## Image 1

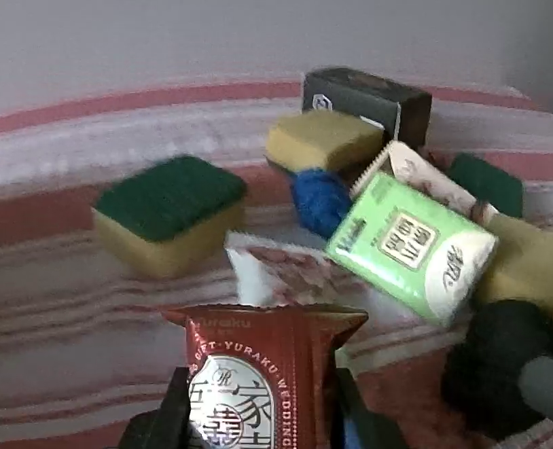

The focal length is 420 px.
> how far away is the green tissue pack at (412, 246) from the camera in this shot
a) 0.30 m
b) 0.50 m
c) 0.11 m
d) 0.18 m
d
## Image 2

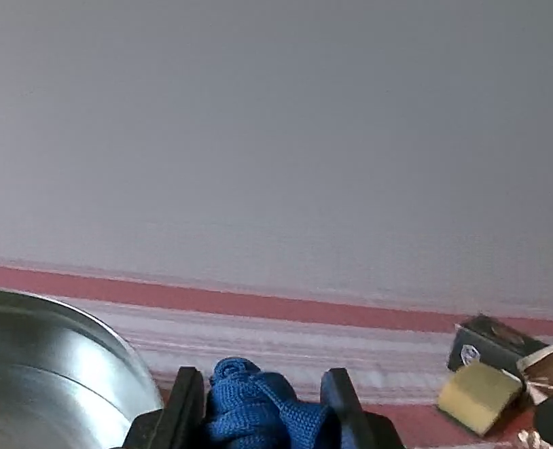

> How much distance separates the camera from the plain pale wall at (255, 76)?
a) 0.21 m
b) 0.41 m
b
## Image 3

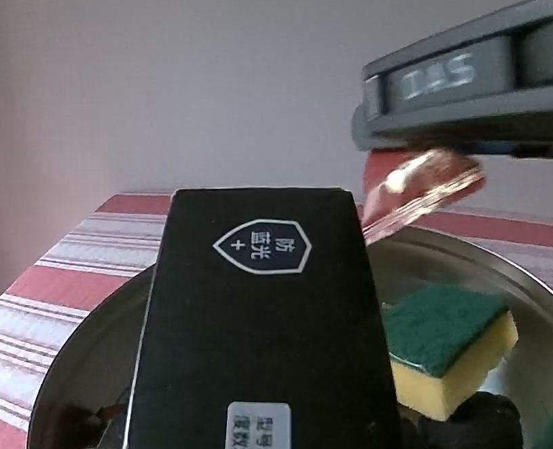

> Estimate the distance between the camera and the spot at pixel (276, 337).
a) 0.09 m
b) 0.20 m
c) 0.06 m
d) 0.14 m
a
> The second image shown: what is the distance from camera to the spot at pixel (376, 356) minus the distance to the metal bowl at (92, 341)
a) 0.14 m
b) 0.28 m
a
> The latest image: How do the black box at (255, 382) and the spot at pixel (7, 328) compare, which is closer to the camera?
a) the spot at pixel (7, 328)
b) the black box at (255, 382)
b
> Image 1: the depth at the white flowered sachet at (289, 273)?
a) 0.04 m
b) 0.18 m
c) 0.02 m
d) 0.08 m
b
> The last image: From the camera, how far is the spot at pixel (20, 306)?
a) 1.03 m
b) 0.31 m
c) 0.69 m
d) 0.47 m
b
